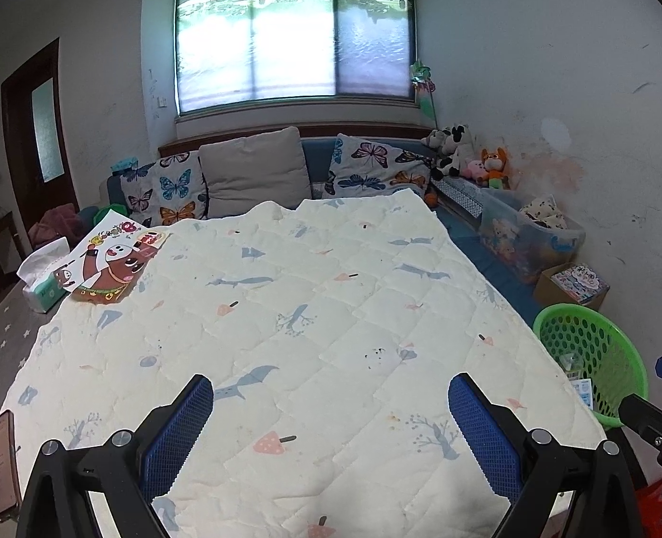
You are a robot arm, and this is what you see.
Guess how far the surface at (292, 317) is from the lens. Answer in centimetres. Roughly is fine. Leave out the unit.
36
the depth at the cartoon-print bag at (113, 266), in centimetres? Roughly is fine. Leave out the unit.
46
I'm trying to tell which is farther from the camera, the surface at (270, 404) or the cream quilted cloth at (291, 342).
cream quilted cloth at (291, 342)
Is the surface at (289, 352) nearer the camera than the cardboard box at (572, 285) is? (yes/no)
yes
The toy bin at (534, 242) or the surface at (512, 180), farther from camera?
surface at (512, 180)
